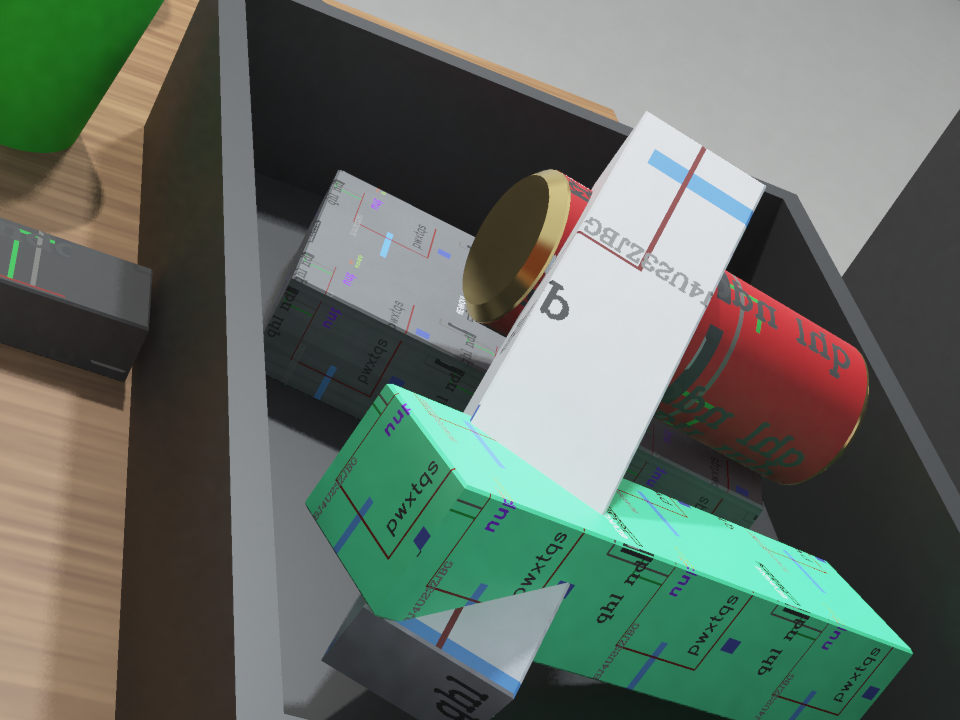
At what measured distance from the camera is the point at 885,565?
1.933 ft

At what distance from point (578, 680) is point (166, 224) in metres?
0.20

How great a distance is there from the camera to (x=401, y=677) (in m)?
0.44

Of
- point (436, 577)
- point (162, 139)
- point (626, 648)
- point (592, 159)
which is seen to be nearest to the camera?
point (436, 577)

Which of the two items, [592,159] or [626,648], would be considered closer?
[626,648]

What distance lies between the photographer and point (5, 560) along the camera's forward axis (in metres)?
0.46

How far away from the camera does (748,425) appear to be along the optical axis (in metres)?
0.56

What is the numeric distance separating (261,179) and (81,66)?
10.0 cm

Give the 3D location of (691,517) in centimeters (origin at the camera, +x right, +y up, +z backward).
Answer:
(6.1, -4.6, -50.9)

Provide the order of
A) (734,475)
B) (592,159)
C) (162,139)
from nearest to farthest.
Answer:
(734,475) → (162,139) → (592,159)

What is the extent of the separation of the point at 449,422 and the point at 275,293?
7.63 inches

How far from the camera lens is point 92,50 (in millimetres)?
602

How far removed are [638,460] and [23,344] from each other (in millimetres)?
200

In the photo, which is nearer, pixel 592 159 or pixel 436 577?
pixel 436 577

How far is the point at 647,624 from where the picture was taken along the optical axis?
0.47 m

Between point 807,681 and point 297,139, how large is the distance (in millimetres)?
297

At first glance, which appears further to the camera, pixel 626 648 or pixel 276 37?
pixel 276 37

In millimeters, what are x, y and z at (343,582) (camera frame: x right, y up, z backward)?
(-40, -65, -513)

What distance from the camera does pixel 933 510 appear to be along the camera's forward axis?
575 millimetres

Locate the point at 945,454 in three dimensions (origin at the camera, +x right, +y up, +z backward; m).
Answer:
(0.243, -0.049, -0.918)

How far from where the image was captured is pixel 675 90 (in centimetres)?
305.2

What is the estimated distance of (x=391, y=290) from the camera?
0.58 meters

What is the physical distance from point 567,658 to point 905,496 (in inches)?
7.12
